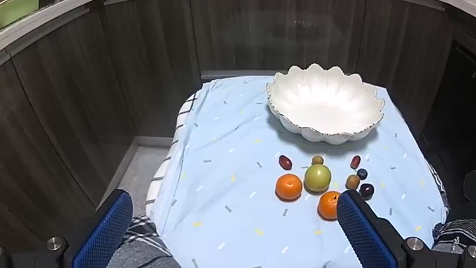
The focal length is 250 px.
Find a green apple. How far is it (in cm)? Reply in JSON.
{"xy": [317, 175], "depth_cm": 40.4}
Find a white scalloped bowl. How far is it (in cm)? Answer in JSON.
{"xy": [319, 104], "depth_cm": 63.1}
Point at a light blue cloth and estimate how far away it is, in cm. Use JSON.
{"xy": [256, 248], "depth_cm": 34.3}
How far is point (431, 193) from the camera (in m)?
0.36
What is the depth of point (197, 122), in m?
0.59
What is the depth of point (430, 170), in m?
0.41
